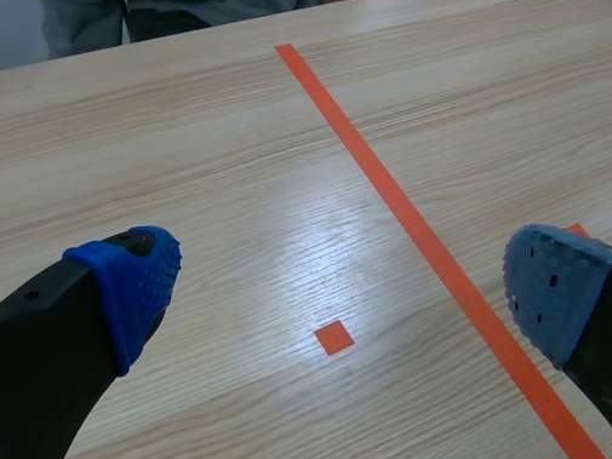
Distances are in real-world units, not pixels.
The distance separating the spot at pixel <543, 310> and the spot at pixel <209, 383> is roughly 0.234 metres.
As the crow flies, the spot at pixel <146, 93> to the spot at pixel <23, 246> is 0.189 metres.
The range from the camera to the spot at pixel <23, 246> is 0.351 metres.
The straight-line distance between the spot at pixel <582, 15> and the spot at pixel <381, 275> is 0.477 metres.
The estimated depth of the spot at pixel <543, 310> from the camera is 0.104 metres.
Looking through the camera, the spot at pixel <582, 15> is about 0.582 metres away.
